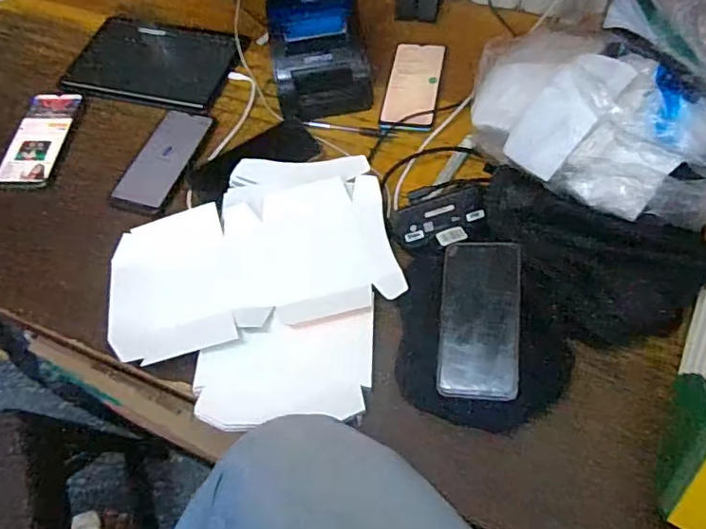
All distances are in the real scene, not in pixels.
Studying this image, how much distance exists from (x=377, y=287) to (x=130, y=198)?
1.115 ft

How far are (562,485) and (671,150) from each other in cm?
32.3

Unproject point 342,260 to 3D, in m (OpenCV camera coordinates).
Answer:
(-0.012, -0.005, 0.623)

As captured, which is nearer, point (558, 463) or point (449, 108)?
point (558, 463)

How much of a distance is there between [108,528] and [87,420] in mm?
589

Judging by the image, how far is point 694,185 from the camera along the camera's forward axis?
0.495 meters

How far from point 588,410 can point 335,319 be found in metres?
0.268

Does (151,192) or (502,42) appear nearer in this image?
(502,42)

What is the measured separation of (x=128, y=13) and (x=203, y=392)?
70.3 cm

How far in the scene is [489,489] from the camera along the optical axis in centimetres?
52.8

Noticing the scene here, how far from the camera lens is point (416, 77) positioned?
0.775m

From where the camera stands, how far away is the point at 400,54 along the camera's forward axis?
0.800 meters

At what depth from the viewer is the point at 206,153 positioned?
0.751 metres

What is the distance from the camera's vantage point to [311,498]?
16.47 inches

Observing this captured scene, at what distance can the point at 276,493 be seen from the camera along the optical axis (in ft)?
1.384

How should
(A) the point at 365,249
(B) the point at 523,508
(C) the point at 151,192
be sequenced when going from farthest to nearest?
(C) the point at 151,192 → (A) the point at 365,249 → (B) the point at 523,508

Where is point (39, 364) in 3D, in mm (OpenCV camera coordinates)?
(-652, 208, 1190)

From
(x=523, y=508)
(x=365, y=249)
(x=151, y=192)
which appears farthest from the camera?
(x=151, y=192)

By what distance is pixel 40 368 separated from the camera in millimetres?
1193

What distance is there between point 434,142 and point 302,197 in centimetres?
19.3

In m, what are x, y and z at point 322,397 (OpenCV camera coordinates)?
(-0.031, 0.133, 0.560)

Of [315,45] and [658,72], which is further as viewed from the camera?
[315,45]

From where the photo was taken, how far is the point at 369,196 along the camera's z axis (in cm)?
65.5
